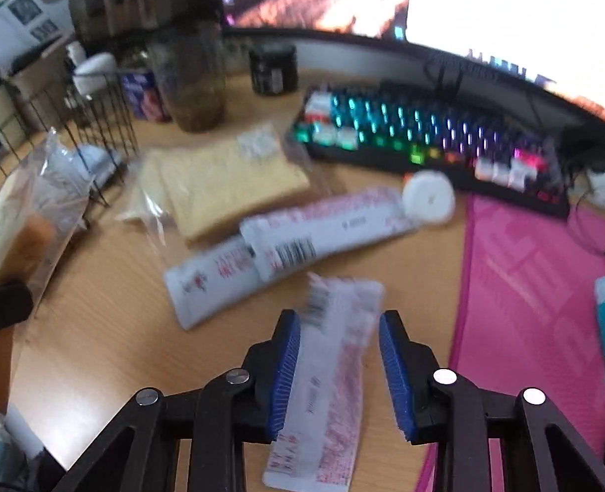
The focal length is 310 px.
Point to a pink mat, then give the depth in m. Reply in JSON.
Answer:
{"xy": [535, 298], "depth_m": 0.197}

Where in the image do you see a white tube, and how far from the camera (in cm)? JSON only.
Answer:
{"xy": [336, 225], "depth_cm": 22.7}

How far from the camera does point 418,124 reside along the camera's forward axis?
0.933 feet

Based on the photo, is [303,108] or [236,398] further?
[303,108]

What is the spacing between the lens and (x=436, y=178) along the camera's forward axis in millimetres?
225

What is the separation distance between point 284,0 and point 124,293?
31.4 centimetres

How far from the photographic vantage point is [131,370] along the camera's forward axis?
0.188 m

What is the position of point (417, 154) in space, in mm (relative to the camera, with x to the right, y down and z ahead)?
(108, -88, 270)

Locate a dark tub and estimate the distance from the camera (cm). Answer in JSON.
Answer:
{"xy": [275, 70], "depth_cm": 34.7}

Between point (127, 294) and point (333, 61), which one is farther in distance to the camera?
point (333, 61)

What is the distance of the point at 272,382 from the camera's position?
0.080m

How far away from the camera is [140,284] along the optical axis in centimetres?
22.9

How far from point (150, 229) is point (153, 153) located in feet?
0.254

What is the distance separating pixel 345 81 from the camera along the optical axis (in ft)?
1.339

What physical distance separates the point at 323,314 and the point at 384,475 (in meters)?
0.114

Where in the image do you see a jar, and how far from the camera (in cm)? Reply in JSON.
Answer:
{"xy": [198, 74], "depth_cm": 27.9}

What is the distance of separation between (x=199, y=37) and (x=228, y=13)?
0.207ft

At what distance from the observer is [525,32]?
16.8 cm

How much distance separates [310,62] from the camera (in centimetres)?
43.8

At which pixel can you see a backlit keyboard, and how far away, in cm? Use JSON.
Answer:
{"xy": [436, 134], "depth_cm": 27.5}

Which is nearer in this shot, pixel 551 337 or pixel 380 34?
pixel 551 337

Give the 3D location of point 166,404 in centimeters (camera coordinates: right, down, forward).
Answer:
(-3.8, 4.3, 7.1)
